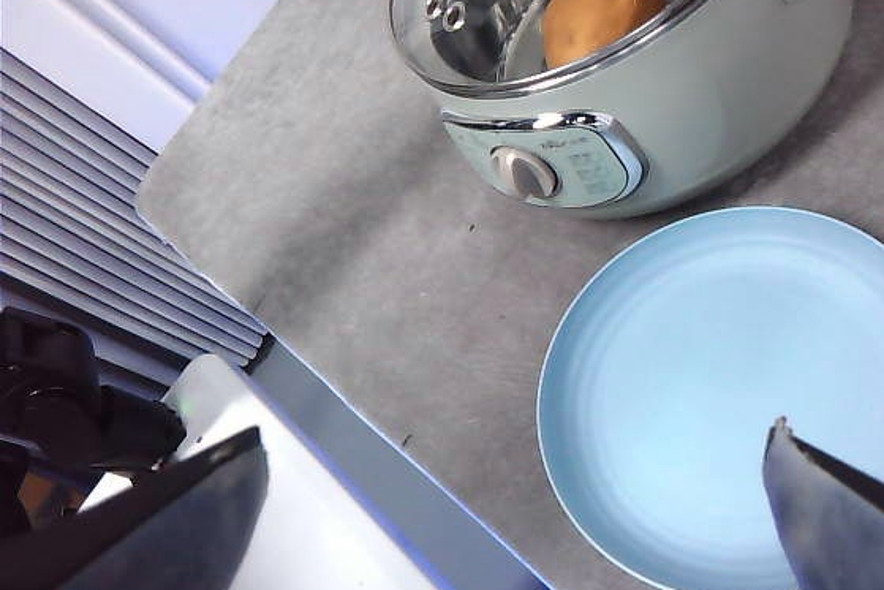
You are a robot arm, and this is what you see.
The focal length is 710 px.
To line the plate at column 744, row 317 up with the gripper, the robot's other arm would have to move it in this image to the left.
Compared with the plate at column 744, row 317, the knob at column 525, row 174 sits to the left in the photo.
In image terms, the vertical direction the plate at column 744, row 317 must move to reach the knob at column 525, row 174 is up.
